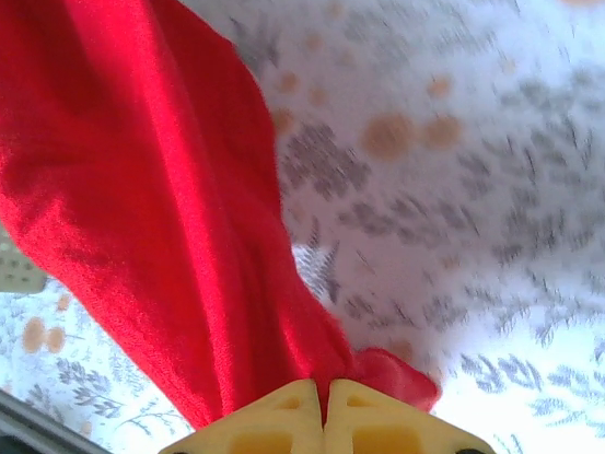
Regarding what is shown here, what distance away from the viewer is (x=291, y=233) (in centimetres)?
35.0

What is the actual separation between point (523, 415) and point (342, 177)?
20.5cm

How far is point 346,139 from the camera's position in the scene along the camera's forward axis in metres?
0.350

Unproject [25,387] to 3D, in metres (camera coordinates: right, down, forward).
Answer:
(-0.297, 0.173, 0.460)

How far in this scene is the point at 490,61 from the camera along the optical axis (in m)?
0.308

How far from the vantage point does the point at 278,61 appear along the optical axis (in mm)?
407

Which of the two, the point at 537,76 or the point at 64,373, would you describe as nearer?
the point at 537,76

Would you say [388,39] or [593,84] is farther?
[388,39]

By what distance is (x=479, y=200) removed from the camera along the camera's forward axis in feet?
0.942

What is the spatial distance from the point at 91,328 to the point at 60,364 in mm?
55

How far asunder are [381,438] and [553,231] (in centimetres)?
24.1

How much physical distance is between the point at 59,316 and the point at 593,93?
521 mm

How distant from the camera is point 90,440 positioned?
1.301 ft

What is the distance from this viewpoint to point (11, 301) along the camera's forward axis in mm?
509

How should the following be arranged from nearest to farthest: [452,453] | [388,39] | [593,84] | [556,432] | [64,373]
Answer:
1. [452,453]
2. [556,432]
3. [593,84]
4. [388,39]
5. [64,373]

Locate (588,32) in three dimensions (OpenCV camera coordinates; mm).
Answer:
(192, -131, 282)

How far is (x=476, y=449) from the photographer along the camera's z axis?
61mm
